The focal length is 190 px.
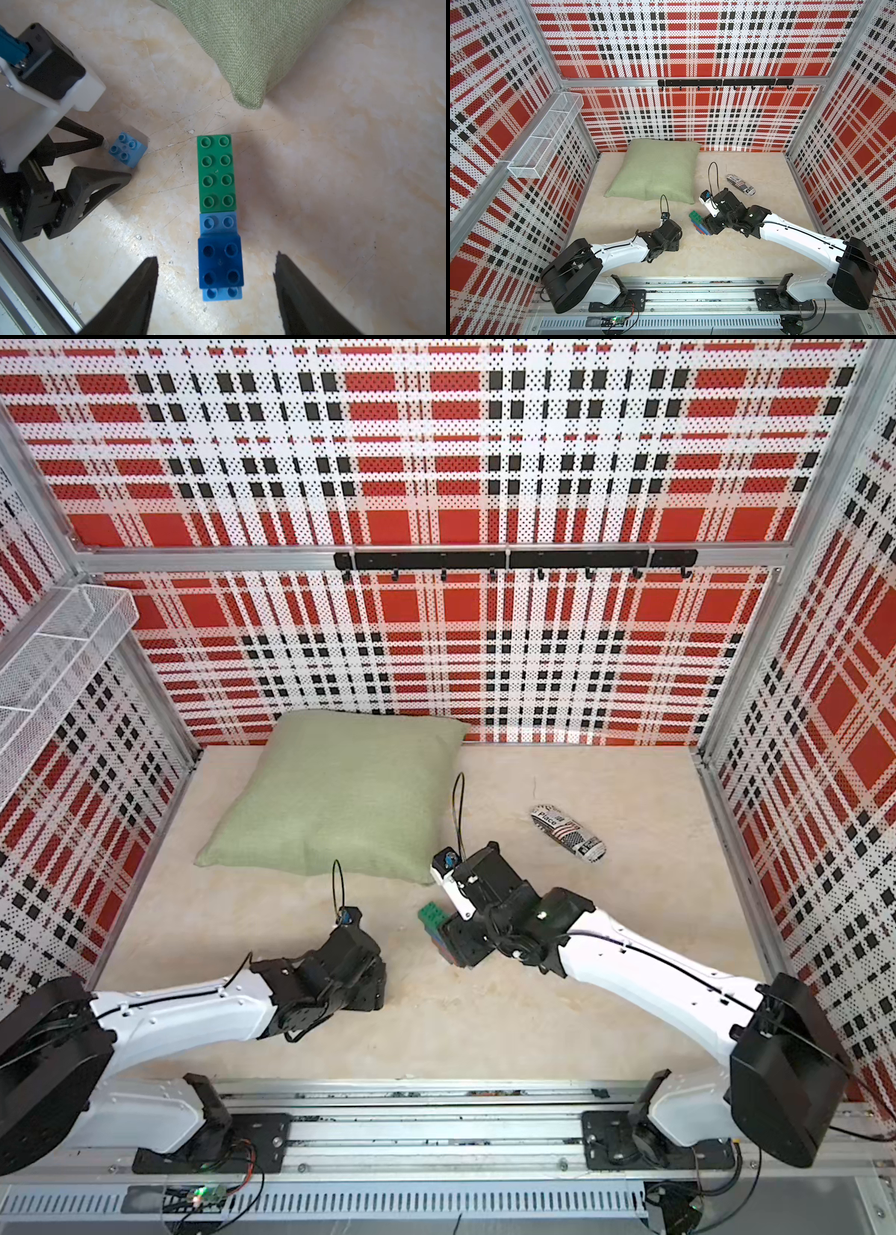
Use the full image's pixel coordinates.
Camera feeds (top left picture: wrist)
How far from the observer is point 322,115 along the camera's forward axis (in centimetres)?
25.9

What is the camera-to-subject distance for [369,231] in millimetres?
235

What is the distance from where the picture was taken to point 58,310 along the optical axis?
0.706ft

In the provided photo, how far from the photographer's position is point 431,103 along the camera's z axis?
26.2 cm

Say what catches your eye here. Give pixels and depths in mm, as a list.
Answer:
- green block (216,174): 168 mm

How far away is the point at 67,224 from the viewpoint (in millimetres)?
175

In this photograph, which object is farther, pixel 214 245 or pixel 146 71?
pixel 146 71

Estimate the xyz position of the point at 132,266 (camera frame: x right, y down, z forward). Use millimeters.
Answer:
(-111, 112, 225)

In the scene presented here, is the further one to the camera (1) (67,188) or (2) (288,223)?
(2) (288,223)

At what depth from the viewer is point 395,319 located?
0.219m

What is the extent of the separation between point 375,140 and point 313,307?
26.3cm

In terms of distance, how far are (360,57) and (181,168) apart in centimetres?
28.9

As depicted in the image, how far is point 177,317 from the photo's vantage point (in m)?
0.216

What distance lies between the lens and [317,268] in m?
0.227

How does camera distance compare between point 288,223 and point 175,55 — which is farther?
point 175,55

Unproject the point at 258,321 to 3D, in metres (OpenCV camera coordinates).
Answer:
(0.039, 0.162, 0.217)

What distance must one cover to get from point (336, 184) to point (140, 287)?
0.803 ft

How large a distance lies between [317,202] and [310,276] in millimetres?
82
